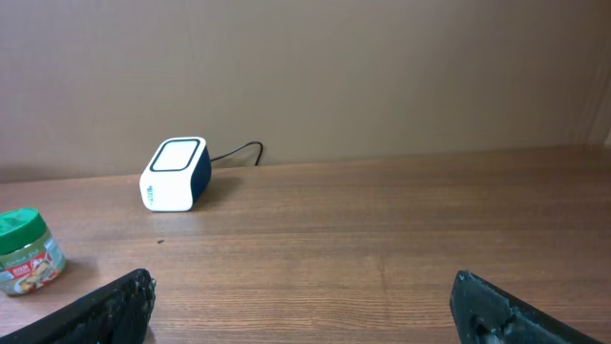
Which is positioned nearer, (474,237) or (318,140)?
(474,237)

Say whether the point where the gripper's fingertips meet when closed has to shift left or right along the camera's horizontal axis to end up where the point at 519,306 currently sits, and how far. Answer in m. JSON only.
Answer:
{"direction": "right", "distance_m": 0.049}

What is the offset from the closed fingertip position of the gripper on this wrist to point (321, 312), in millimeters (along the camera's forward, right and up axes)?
(213, 19, -106)

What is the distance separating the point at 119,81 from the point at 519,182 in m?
0.738

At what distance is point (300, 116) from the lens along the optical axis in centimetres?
60.7

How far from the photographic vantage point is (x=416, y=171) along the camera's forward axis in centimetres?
56.5

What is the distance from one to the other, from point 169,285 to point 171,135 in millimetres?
365

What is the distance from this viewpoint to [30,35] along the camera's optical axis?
56.5 cm

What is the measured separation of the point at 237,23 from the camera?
539mm

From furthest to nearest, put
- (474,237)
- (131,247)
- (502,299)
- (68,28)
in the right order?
(68,28) > (131,247) > (474,237) > (502,299)

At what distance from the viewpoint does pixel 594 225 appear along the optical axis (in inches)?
15.34

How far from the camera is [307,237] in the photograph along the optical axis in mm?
420

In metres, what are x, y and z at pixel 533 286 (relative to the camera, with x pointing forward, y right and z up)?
(0.315, 0.237, -0.118)

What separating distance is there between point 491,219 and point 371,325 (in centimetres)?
24.6

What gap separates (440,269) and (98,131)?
678mm

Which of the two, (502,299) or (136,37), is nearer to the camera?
(502,299)

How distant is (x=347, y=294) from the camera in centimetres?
32.6

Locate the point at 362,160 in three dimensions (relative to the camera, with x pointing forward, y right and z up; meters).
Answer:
(0.630, 0.121, 0.022)

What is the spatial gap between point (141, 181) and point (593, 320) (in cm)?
57.6

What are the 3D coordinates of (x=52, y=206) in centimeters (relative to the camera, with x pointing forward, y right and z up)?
(56.5, -46.1, -6.6)

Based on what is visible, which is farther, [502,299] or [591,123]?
[591,123]

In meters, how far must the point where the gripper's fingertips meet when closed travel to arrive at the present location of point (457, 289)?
0.046

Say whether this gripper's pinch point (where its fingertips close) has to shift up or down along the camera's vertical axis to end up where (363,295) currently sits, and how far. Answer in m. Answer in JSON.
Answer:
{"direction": "down", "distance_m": 0.095}

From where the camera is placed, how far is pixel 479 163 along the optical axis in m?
0.572

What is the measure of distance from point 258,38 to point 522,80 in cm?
48.5

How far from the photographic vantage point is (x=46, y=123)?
0.638 meters

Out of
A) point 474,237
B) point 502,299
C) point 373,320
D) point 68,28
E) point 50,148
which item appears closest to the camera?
point 502,299
